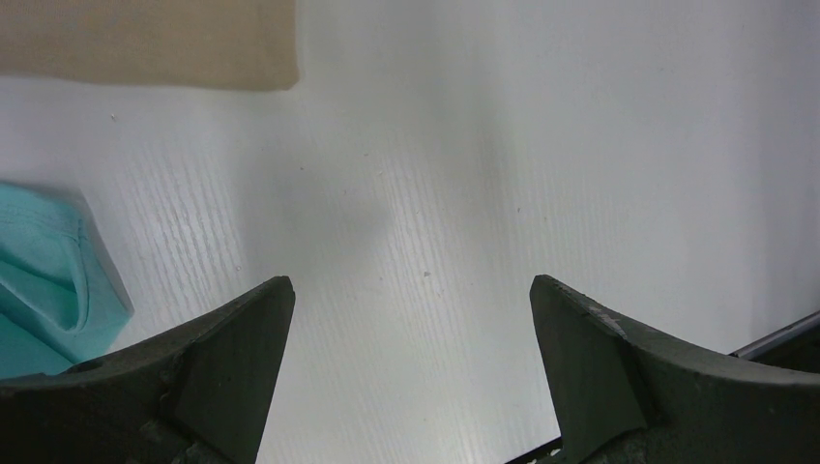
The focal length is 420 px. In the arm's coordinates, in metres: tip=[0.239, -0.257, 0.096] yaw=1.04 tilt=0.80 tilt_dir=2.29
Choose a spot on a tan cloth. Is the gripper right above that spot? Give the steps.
Tan cloth: at (218, 43)
Where the gripper would land: (364, 248)
Gap right in the picture ~ -0.066 m
Gap up in the picture ~ 0.096 m
Picture right, in the arm's axes = (cos(yaw), sin(yaw)) = (cos(1.04), sin(1.04)) = (0.506, 0.862)
Picture up, in the arm's axes = (-sin(yaw), cos(yaw)) = (-0.862, 0.506)
Move = gap right * picture right + gap up * picture up = -0.066 * (0.506, 0.862) + 0.096 * (-0.862, 0.506) = (-0.116, -0.008) m
Target = tip + move = (0.239, -0.257) + (-0.116, -0.008) = (0.123, -0.265) m
Distance to move = sqrt((-0.116)**2 + (-0.008)**2) = 0.116 m
Lined up (within 0.02 m)? 0.116 >= 0.02, so no
